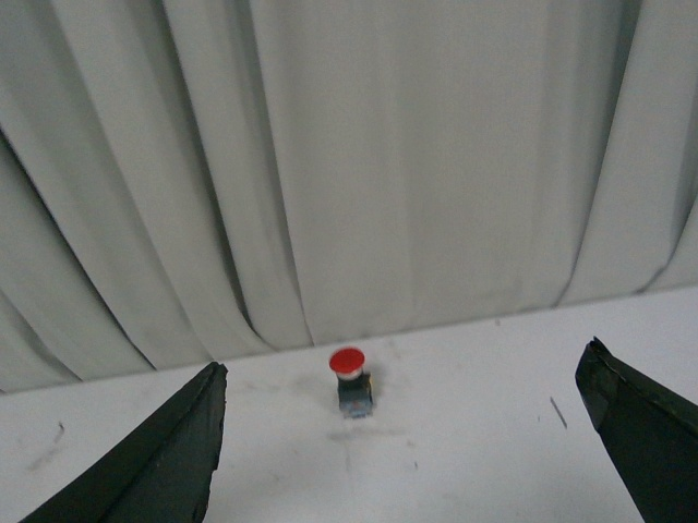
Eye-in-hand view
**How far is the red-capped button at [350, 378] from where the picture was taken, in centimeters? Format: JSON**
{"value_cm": 46}

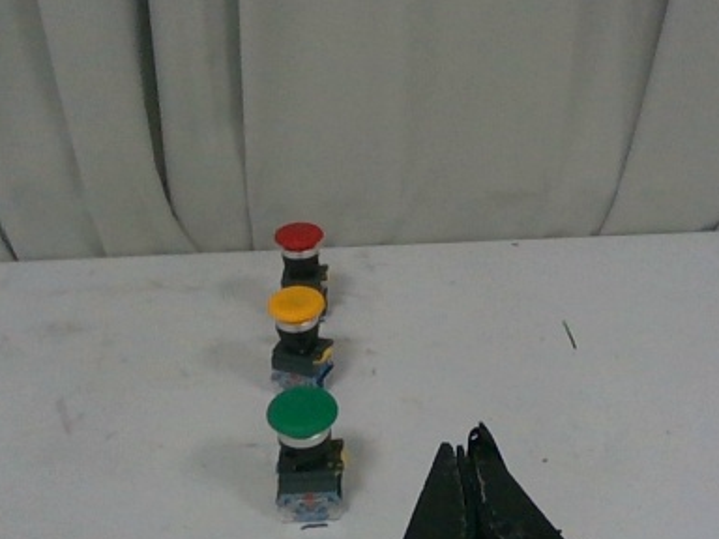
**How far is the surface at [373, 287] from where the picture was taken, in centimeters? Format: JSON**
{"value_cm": 66}

